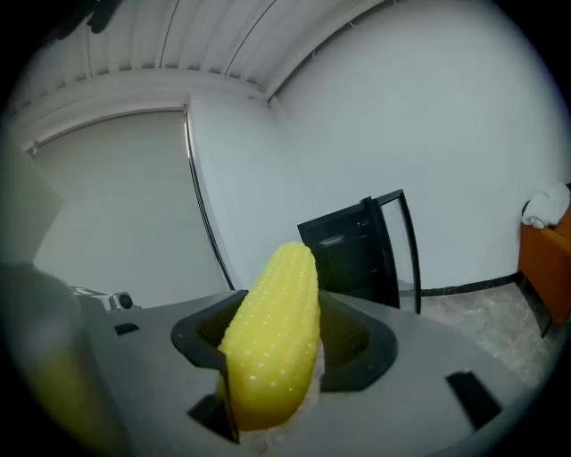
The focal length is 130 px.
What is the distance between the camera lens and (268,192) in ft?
3.811

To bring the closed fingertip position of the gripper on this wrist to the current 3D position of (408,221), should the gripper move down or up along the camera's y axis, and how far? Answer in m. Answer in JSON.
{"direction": "up", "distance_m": 0.085}

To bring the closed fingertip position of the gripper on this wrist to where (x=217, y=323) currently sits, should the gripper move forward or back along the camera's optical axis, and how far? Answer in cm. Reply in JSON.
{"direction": "back", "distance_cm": 3.7}

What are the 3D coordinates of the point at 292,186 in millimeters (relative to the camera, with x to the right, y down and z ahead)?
(56, -422, 1363)

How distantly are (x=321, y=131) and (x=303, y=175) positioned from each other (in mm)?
505

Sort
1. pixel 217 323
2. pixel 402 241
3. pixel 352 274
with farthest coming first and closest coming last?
pixel 352 274
pixel 402 241
pixel 217 323

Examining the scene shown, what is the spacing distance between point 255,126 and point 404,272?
186.2 centimetres

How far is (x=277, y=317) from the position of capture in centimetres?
8.2

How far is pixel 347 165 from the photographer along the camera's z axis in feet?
3.694

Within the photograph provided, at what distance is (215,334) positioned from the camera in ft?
0.224

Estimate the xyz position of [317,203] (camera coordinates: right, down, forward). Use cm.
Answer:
(33.7, -25.3, 146.0)

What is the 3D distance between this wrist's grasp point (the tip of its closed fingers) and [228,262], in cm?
87.5

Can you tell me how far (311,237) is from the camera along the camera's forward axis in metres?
0.759

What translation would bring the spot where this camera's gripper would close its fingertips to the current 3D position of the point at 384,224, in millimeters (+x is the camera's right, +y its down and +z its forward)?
(443, -63, 415)

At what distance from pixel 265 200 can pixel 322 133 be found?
35.71 inches

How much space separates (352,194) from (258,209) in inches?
34.20

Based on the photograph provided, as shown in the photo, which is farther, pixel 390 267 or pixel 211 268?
pixel 211 268

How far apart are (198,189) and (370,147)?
1473 mm

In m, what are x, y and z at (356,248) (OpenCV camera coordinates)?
(0.480, 0.150, 0.863)

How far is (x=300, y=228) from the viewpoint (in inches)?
28.61

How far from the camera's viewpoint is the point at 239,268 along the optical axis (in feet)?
2.841

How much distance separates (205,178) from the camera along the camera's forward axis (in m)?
0.836

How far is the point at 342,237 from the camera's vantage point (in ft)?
2.676

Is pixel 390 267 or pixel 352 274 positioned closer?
pixel 390 267

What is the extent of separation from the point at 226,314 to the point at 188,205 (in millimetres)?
1157

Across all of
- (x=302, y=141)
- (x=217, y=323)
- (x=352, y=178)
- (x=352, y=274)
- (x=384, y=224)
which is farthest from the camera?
(x=302, y=141)

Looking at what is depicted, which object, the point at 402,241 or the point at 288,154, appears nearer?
the point at 402,241
